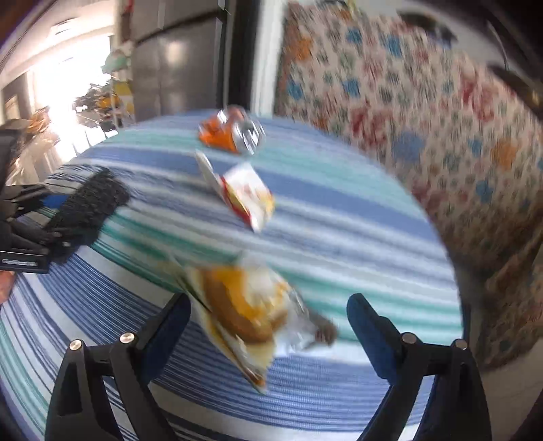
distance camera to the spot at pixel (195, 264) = 16.0 centimeters
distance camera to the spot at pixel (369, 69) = 35.5 centimeters
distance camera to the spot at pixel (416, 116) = 36.4 centimeters
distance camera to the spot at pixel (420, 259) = 19.9 centimeters
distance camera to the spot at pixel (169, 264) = 15.6 centimeters
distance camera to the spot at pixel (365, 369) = 11.7 centimeters
